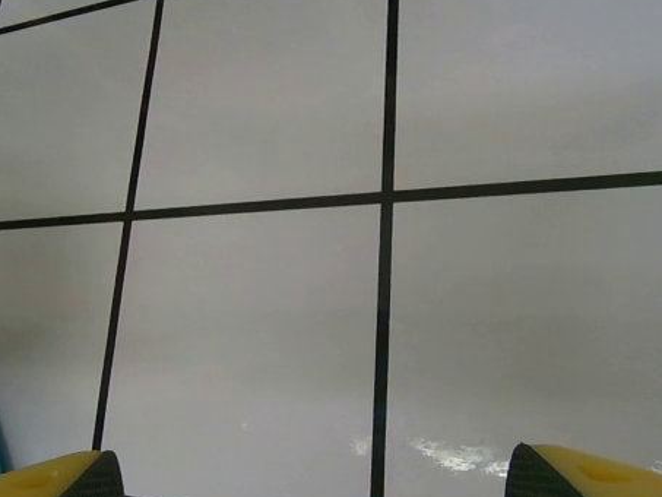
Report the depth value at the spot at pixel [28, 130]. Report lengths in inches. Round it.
It's about 10 inches away.
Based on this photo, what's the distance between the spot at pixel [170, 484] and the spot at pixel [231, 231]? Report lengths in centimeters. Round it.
Around 9 centimeters, point to point.
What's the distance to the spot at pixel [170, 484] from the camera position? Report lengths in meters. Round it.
0.18 meters or so.
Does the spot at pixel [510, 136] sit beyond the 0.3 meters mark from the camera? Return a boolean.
false
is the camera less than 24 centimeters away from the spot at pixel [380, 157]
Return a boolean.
true
